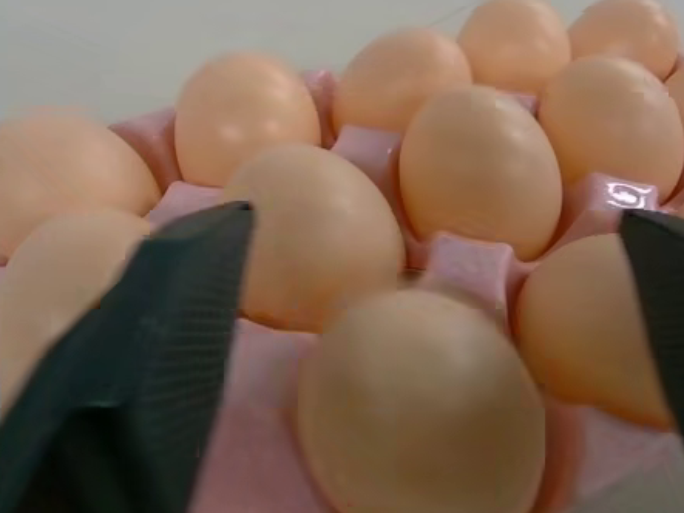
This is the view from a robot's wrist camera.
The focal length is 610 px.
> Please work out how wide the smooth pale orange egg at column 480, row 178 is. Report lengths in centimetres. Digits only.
3.8
